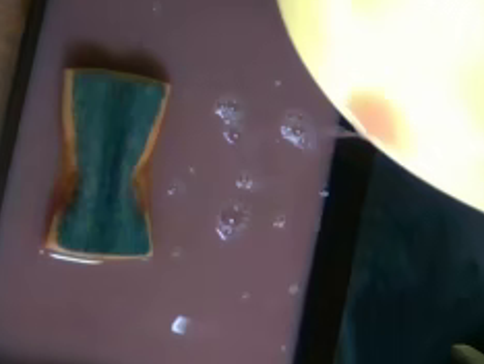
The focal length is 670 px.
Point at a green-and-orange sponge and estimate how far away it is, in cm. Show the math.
Position in the image: (108, 162)
Edges: (97, 258), (116, 71)
Size in the image = √((116 - 97)² + (258 - 71)²) = 188 px
True size ≈ 9.2 cm
Distance from the camera = focal length × true size / size in the image = 670 × 9.2 / 188 = 32.8 cm
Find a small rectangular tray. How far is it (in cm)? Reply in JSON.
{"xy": [174, 309], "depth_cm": 36.2}
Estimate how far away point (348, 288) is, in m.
0.357
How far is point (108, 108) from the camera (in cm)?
33.0
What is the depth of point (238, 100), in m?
0.370
